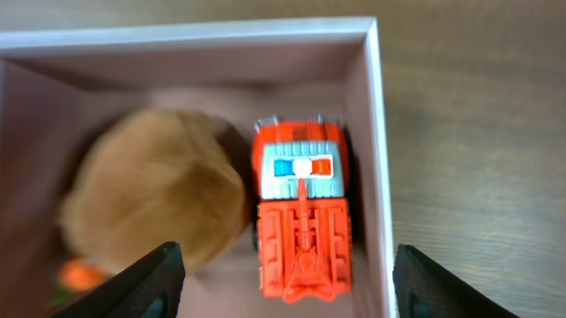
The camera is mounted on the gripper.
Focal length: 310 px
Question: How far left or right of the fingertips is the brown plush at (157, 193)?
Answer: 5.8 cm to the left, roughly.

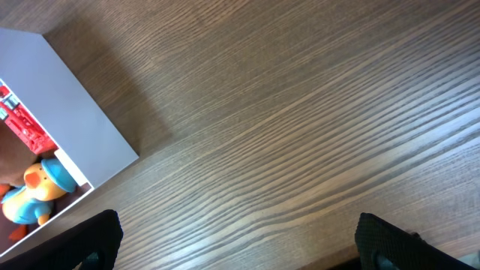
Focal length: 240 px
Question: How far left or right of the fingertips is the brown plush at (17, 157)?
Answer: 26.5 cm to the left, roughly.

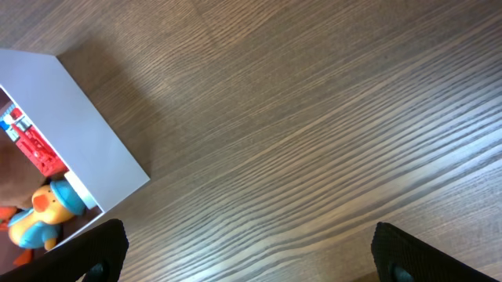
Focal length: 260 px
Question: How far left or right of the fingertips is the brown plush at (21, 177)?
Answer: 26.4 cm to the left, roughly.

